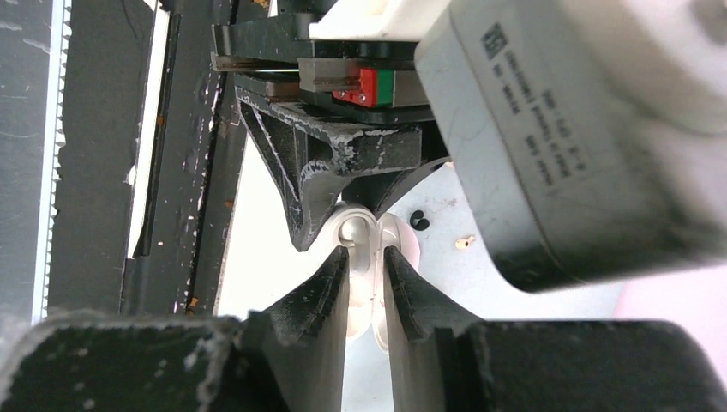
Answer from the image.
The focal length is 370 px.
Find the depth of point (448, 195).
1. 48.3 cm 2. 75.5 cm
1. 48.3 cm
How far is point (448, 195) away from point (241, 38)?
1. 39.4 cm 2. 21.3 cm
1. 39.4 cm
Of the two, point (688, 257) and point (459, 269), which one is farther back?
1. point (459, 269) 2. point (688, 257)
1. point (459, 269)
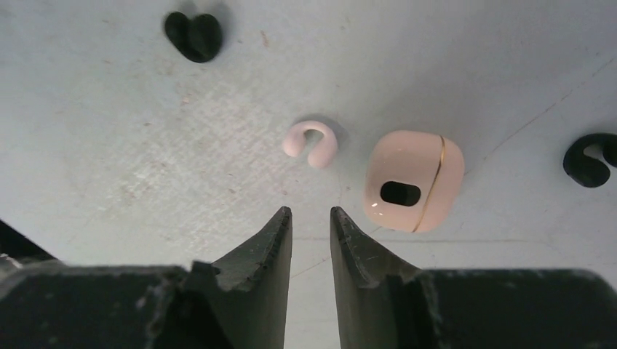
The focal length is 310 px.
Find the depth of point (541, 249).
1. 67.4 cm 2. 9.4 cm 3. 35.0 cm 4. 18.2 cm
4. 18.2 cm
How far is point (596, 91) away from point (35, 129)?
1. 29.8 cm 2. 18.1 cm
1. 29.8 cm
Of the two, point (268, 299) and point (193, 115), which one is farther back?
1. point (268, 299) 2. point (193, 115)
2. point (193, 115)
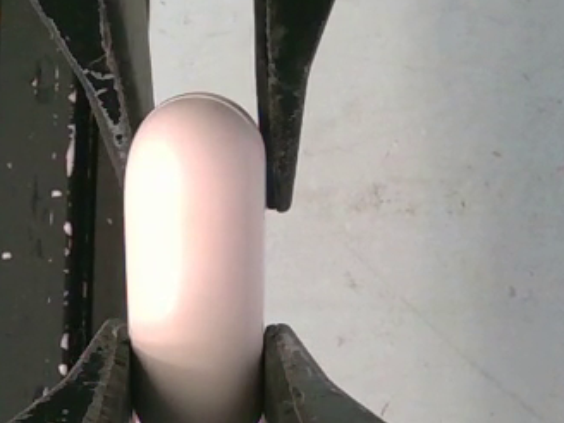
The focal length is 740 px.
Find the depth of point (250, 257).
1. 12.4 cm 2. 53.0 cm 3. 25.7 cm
1. 12.4 cm
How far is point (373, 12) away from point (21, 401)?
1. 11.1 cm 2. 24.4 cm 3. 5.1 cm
2. 24.4 cm
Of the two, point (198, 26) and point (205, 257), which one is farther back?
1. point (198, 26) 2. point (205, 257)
1. point (198, 26)
